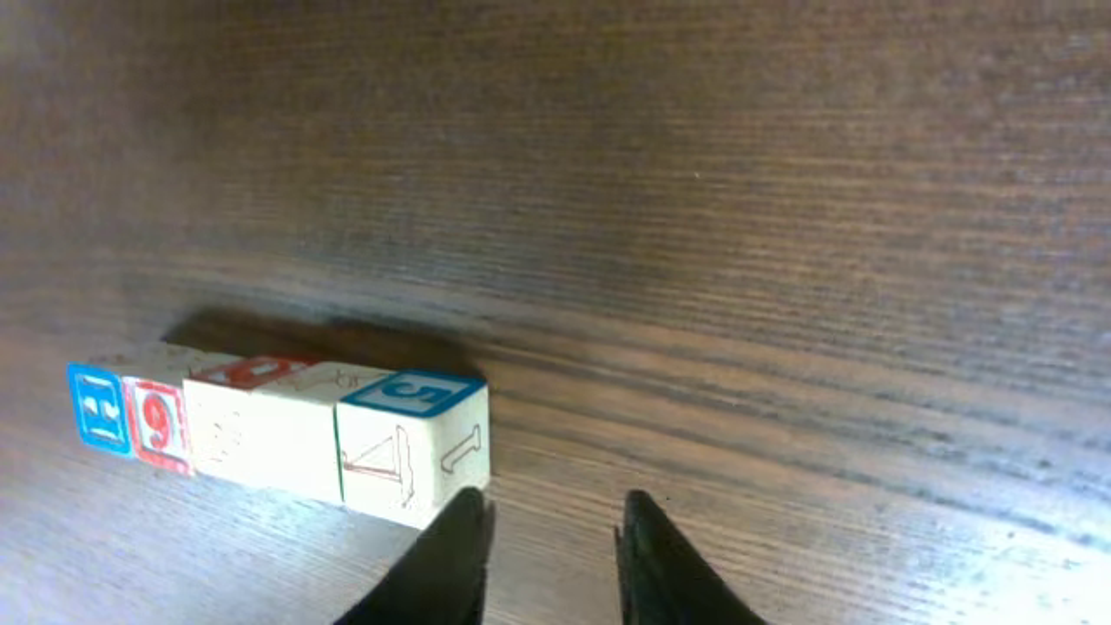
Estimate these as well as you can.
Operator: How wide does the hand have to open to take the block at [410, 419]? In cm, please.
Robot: 3.9 cm
